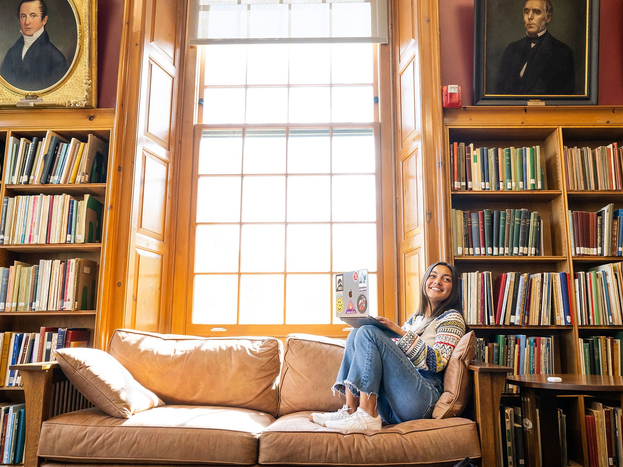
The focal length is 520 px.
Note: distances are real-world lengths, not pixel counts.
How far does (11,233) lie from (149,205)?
820 millimetres

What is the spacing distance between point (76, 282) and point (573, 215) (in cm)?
297

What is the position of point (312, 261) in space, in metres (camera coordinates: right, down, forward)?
(0.01, 0.19, 3.57)

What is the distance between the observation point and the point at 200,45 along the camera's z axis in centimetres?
385

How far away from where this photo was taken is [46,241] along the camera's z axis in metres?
3.20

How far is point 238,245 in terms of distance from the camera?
3614 millimetres

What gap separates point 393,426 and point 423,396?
181 millimetres

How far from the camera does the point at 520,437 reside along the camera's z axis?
2734 millimetres

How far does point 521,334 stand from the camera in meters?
3.15

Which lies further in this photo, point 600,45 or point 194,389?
point 600,45

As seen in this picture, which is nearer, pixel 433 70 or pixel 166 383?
pixel 166 383

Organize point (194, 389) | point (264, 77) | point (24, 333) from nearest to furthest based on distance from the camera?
point (194, 389)
point (24, 333)
point (264, 77)

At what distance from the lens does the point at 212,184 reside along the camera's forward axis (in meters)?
3.70

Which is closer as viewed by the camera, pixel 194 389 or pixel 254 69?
pixel 194 389

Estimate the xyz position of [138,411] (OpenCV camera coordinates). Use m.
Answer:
(-0.78, 0.81, 2.40)

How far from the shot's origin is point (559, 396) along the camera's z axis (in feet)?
9.58

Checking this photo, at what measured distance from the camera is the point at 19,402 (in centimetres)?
324

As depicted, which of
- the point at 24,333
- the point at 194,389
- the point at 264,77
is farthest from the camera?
the point at 264,77

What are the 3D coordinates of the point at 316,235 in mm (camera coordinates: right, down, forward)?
(36, 17, 3599)

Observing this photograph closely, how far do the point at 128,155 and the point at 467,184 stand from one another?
6.69ft

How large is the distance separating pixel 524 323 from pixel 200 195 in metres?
2.27

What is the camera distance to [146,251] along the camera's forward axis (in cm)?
327

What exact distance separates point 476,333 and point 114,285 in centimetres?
212
